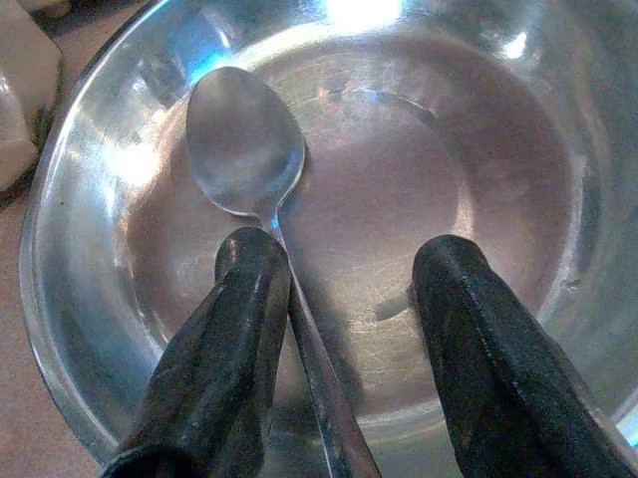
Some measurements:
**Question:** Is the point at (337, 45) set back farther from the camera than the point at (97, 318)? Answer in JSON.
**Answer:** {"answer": true}

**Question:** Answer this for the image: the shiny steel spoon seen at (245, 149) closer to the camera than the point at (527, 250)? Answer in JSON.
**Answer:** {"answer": false}

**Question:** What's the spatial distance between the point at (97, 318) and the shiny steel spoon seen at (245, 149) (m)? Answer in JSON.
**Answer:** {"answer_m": 0.070}

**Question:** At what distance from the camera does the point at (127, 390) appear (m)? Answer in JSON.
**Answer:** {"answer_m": 0.106}

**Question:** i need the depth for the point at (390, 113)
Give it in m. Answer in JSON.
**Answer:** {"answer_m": 0.142}

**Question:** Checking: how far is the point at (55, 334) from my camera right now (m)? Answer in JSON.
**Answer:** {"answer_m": 0.108}

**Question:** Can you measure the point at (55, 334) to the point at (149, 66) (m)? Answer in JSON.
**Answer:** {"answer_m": 0.093}

